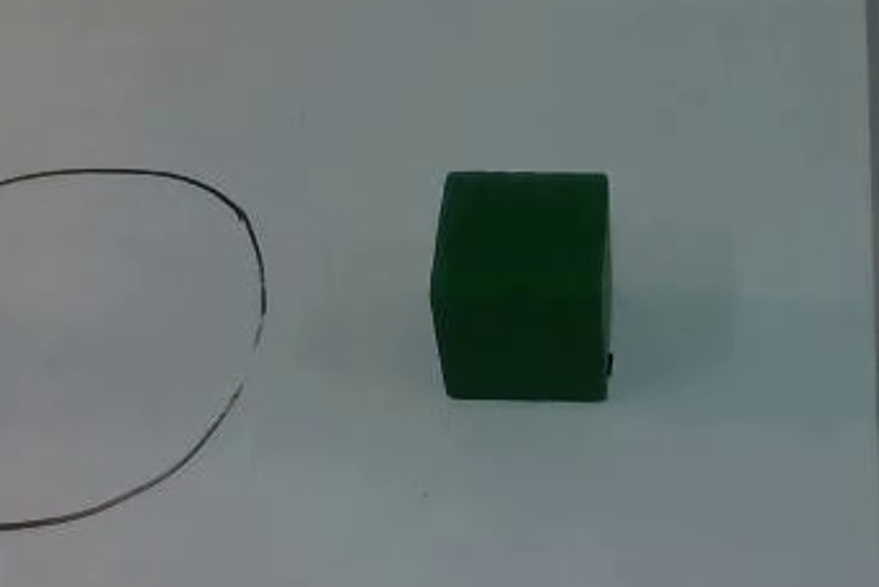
Q1. How wide must the gripper open to fit around the green cube (mm)? Roughly is fine.
A1. about 50 mm

Q2. I want to know how far the circle is from the camera. In mm, please. Roughly is fine.
A2. about 492 mm

